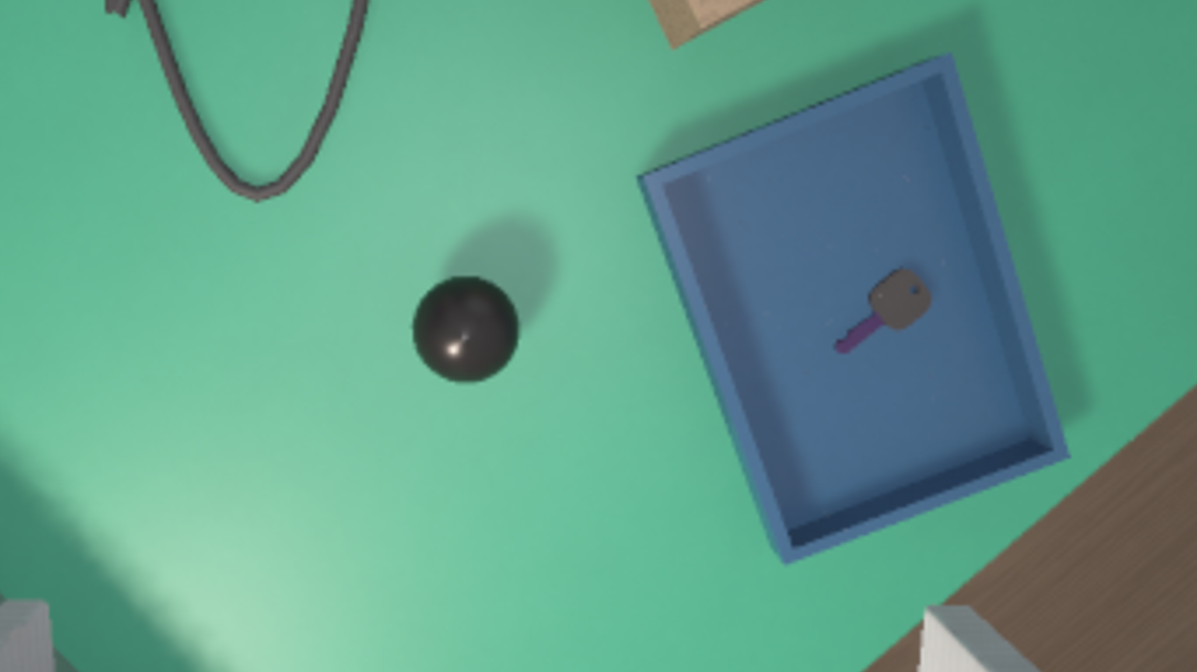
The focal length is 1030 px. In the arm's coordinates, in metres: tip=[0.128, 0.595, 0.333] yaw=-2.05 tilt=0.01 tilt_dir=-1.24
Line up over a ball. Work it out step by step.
Ball: at (467, 330)
Where the gripper would land: (492, 342)
Offset right in the picture ≈ -0.009 m
Offset up in the picture ≈ 0.004 m
Picture right, in the arm's axes = (cos(yaw), sin(yaw)) = (cos(-2.05), sin(-2.05)) = (-0.461, -0.887)
Picture up, in the arm's axes = (-sin(yaw), cos(yaw)) = (0.887, -0.461)
Move = offset right · picture right + offset up · picture up = -0.009 · (-0.461, -0.887) + 0.004 · (0.887, -0.461) = (0.008, 0.006) m
New position = tip + move = (0.128, 0.595) + (0.008, 0.006) = (0.136, 0.601) m
Distance to move = √(0.008² + 0.006²) = 0.010 m
Lined up already (within 0.02 m)? 0.010 < 0.02, so yes
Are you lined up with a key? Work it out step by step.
Key: at (890, 306)
Where the gripper would land: (492, 342)
Offset right in the picture ≈ 0.153 m
Offset up in the picture ≈ 0.011 m
Picture right, in the arm's axes = (cos(yaw), sin(yaw)) = (cos(-2.05), sin(-2.05)) = (-0.461, -0.887)
Picture up, in the arm's axes = (-sin(yaw), cos(yaw)) = (0.887, -0.461)
Move = offset right · picture right + offset up · picture up = 0.153 · (-0.461, -0.887) + 0.011 · (0.887, -0.461) = (-0.061, -0.141) m
New position = tip + move = (0.128, 0.595) + (-0.061, -0.141) = (0.067, 0.454) m
Distance to move = √((-0.061)² + (-0.141)²) = 0.154 m
Lined up (within 0.02 m)? 0.154 ≥ 0.02, so no
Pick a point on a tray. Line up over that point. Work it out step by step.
Tray: at (813, 278)
Where the gripper would land: (492, 342)
Offset right in the picture ≈ 0.124 m
Offset up in the picture ≈ 0.020 m
Picture right, in the arm's axes = (cos(yaw), sin(yaw)) = (cos(-2.05), sin(-2.05)) = (-0.461, -0.887)
Picture up, in the arm's axes = (-sin(yaw), cos(yaw)) = (0.887, -0.461)
Move = offset right · picture right + offset up · picture up = 0.124 · (-0.461, -0.887) + 0.020 · (0.887, -0.461) = (-0.039, -0.119) m
New position = tip + move = (0.128, 0.595) + (-0.039, -0.119) = (0.089, 0.476) m
Distance to move = √((-0.039)² + (-0.119)²) = 0.125 m
Lined up already (within 0.02 m)? 0.125 ≥ 0.02, so no
